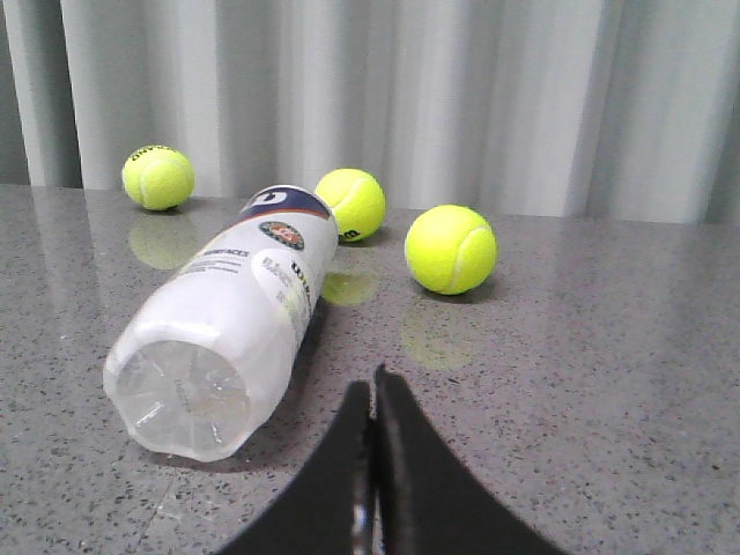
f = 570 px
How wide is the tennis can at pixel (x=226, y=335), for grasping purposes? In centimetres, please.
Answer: 7.2
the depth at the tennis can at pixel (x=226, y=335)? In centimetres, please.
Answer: 22.5
